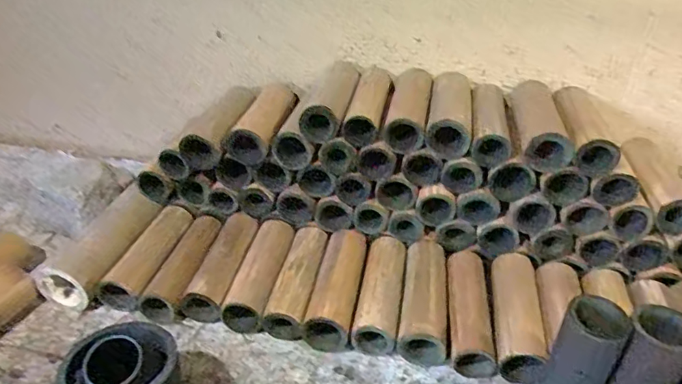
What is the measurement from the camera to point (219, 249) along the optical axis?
692 millimetres

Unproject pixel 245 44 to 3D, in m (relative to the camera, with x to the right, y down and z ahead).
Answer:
(-0.166, -0.258, 0.875)

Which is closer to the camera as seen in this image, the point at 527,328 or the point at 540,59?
the point at 527,328

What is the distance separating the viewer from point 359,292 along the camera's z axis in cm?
64.9

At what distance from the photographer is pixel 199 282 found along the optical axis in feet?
2.104

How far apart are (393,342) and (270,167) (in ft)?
0.991

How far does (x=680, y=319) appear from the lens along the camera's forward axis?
433 millimetres

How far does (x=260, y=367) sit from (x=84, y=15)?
0.653m

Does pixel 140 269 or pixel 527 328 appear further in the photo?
pixel 140 269

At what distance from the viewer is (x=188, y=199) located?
767mm

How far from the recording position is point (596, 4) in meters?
0.687

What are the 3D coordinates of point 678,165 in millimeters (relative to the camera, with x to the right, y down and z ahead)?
(513, -40, 765)

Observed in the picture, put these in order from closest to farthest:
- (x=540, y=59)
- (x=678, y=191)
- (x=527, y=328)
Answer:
1. (x=527, y=328)
2. (x=678, y=191)
3. (x=540, y=59)

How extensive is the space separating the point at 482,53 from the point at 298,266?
1.354ft

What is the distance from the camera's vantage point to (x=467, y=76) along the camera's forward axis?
76.2cm

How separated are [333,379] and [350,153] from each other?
288 mm

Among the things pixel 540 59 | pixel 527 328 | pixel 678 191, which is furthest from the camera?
pixel 540 59

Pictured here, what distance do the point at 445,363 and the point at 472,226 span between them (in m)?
0.194

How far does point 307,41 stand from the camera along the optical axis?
815 millimetres

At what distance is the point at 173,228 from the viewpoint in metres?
0.733

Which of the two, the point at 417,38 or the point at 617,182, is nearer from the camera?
the point at 617,182

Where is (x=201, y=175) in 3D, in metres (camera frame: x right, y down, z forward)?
(-0.211, -0.025, 0.760)

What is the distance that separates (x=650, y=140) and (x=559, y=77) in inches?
6.56
